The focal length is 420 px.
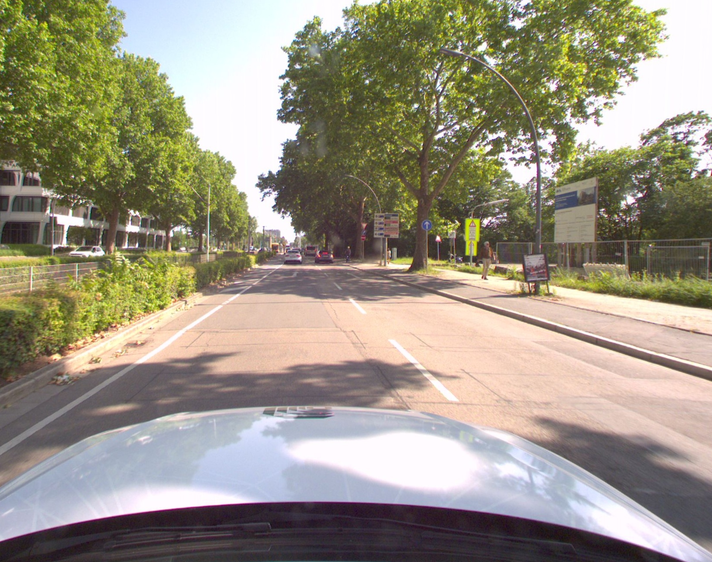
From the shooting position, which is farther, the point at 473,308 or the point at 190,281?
the point at 473,308

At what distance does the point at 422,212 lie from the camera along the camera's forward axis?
89.3 feet

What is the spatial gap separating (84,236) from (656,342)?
2362 inches

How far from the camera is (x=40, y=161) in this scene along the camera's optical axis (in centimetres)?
2419

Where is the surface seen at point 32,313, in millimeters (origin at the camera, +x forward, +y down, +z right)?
(4717, 416, -4041)

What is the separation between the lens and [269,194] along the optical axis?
172 ft

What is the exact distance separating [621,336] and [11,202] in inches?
2634

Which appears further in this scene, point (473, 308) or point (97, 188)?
point (97, 188)

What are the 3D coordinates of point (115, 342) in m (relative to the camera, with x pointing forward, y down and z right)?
(6.62, 1.04, -4.07)

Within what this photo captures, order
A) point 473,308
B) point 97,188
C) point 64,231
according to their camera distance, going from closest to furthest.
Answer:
point 473,308 → point 97,188 → point 64,231

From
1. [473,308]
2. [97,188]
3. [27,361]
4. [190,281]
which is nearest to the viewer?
[27,361]

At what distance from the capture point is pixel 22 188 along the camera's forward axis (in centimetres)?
4990

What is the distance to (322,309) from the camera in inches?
438

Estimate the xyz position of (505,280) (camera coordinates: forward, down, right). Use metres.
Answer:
(22.96, -0.10, 7.32)

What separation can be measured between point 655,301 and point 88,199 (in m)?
45.9

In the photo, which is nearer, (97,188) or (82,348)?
(82,348)

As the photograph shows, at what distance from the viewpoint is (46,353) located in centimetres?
517

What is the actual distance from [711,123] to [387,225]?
2380 centimetres

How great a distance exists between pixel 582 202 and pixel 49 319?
33.4m

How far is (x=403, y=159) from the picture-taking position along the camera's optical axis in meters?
26.6

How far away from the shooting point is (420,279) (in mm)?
23712

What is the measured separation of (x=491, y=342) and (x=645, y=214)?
27509mm

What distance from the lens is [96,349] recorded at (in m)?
6.05
